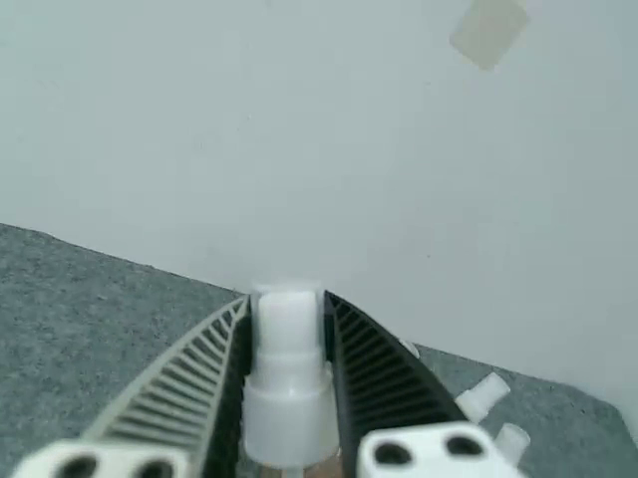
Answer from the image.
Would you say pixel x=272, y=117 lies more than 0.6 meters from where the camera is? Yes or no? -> No.
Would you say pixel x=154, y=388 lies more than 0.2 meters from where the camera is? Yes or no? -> No.
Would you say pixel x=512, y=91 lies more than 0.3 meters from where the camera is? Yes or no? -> Yes.
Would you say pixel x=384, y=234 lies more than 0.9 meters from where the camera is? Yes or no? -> No.
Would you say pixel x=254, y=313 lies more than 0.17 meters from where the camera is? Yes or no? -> No.
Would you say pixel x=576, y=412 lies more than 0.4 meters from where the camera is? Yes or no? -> Yes.
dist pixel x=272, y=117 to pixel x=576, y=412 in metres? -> 0.602 meters.
